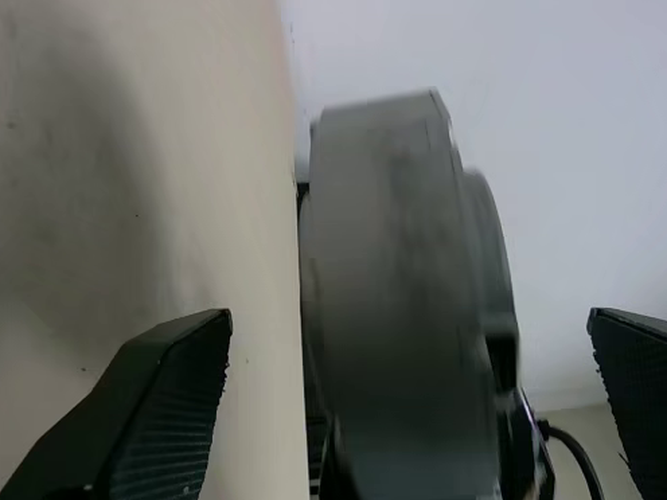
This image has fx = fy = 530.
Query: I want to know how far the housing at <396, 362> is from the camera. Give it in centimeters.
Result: 8.8 cm
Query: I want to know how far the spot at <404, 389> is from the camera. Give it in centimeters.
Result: 8.8 cm
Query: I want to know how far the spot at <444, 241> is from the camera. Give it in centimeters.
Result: 9.0 cm
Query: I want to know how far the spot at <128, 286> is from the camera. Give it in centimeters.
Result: 17.2 cm
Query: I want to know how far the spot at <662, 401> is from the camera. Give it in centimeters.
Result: 7.5 cm
